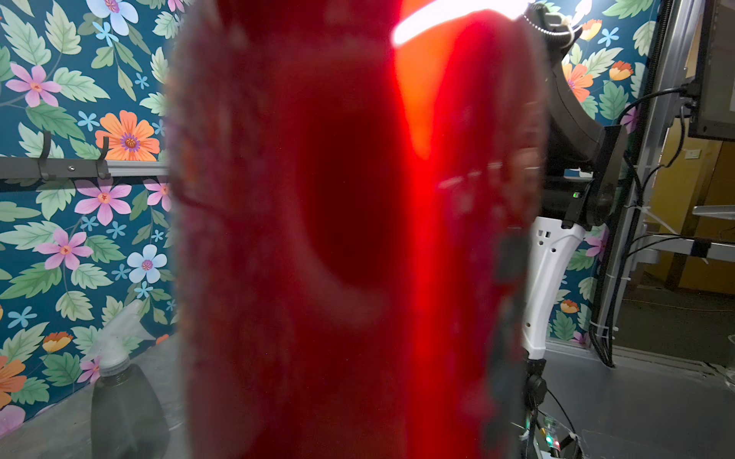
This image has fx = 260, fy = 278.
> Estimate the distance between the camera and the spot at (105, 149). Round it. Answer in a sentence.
I'd say 48 cm.
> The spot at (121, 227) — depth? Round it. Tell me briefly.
56 cm from the camera.
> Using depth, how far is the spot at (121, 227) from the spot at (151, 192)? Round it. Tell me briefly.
Best guess: 9 cm.
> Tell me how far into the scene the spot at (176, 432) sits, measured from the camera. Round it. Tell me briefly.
Roughly 42 cm from the viewpoint.
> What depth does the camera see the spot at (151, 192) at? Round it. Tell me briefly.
About 60 cm from the camera.
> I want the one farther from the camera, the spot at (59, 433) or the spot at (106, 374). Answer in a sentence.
That would be the spot at (59, 433).
